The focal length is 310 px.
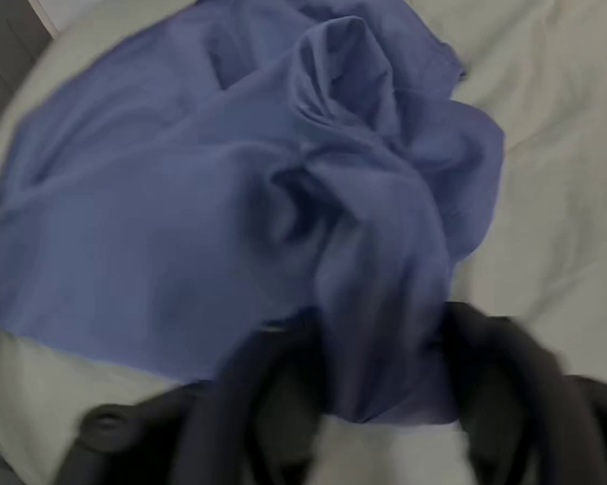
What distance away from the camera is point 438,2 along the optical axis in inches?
6.25

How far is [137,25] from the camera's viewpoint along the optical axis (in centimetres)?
38.0

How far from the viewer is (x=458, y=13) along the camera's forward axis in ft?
0.491

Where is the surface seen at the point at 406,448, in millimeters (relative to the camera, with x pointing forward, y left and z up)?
(106, -34, -86)

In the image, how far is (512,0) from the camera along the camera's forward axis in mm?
135

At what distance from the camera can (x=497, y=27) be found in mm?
134

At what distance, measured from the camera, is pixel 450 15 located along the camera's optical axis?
15.2 cm

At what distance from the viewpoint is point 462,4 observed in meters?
0.151

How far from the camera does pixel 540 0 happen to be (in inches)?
4.94

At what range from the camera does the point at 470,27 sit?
14.3 cm
